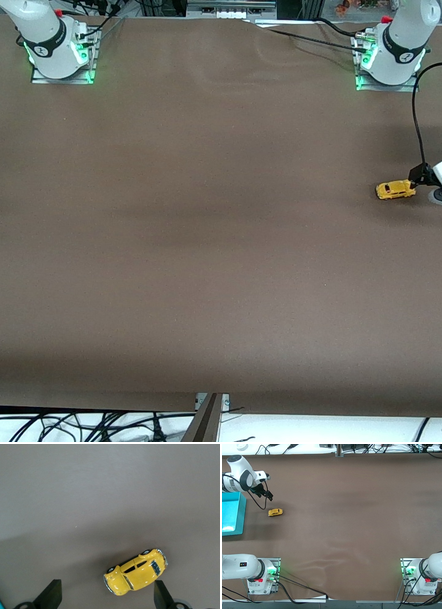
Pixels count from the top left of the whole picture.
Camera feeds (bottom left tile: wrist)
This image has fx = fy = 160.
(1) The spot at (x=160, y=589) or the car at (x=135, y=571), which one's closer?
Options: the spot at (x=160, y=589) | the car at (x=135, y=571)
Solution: the spot at (x=160, y=589)
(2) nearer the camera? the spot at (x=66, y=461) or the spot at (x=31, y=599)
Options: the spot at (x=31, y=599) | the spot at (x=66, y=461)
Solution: the spot at (x=66, y=461)
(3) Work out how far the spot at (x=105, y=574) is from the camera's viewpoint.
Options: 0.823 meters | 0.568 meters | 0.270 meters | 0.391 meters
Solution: 0.270 meters
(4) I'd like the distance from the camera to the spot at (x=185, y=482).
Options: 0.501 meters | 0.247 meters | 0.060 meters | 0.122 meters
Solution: 0.247 meters
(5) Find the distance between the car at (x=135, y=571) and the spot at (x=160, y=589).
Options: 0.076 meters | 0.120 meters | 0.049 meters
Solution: 0.120 meters
